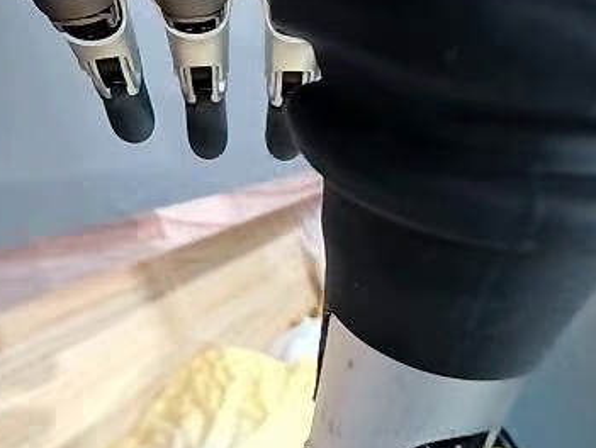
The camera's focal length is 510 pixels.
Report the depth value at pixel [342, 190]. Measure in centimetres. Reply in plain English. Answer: It's about 6.4 centimetres away.
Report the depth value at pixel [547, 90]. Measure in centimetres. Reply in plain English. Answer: It's about 5.0 centimetres away.
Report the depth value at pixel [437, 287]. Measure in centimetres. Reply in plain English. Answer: It's about 6.3 centimetres away.
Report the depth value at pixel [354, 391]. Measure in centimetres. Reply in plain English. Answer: It's about 7.6 centimetres away.
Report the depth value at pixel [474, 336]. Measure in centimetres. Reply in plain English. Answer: It's about 6.6 centimetres away.
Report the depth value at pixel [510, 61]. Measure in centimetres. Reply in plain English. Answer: It's about 4.9 centimetres away.
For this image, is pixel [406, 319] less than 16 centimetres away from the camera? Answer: yes
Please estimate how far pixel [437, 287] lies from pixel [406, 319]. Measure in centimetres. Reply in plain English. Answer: Estimated: 0.6 centimetres.
